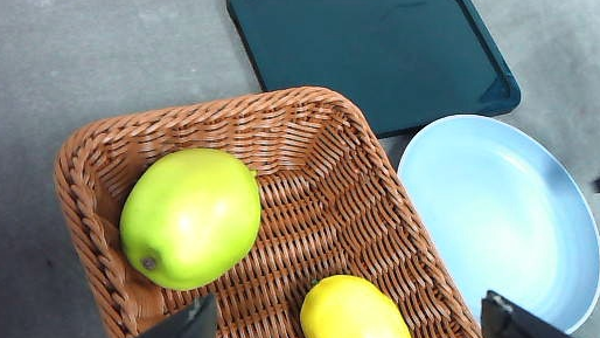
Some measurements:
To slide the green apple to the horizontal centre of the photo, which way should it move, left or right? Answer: Right
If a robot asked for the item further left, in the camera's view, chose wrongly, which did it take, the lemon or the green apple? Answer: The lemon
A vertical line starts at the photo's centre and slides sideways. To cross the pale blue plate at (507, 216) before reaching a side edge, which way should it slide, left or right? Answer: Right
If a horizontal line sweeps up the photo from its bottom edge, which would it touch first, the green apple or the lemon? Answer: The lemon
